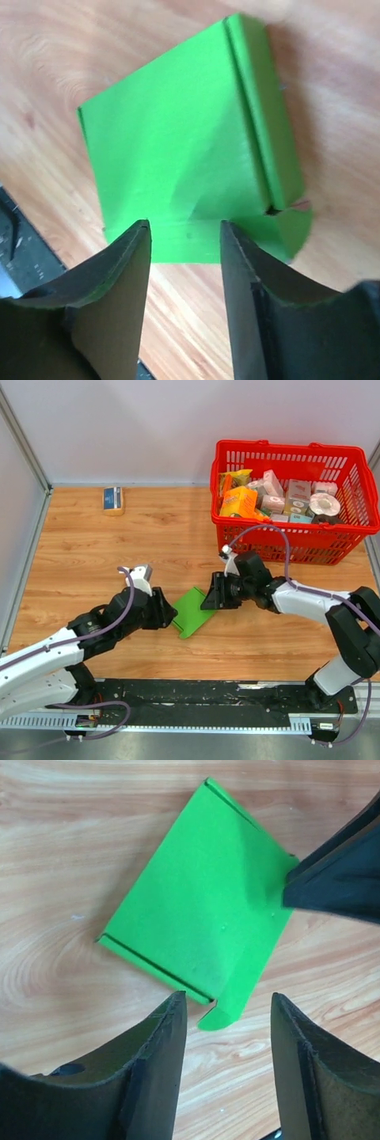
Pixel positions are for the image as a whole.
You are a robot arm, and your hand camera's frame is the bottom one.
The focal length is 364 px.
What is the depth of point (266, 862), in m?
0.253
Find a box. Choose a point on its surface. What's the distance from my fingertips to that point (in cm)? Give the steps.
Where the fingertips would meet: at (227, 998), depth ≈ 14.9 cm
Box: at (205, 911), depth ≈ 23.1 cm
Forward = object depth − fingertip depth = 23.1 − 14.9 = 8.2 cm
Right of the fingertips ≈ -1.5 cm
Down from the fingertips ≈ -4.6 cm
Distance = √(forward² + right² + down²) = √(8.2² + (-1.5)² + (-4.6)²) = 9.5 cm
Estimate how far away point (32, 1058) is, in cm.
21.0
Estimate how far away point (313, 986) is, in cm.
31.6
